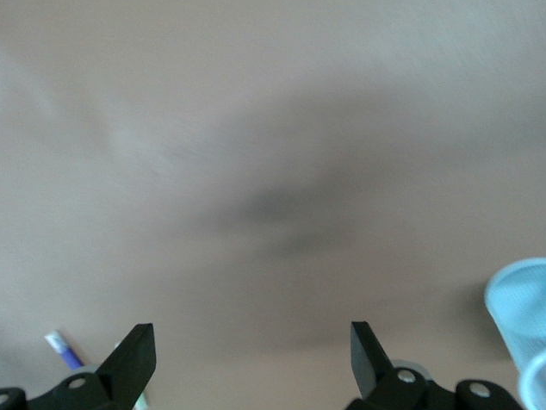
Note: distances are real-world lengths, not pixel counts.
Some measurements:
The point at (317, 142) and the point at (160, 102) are 17 centimeters apart.
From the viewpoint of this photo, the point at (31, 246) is 49 centimeters away.
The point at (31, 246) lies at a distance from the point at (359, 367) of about 54 centimeters.
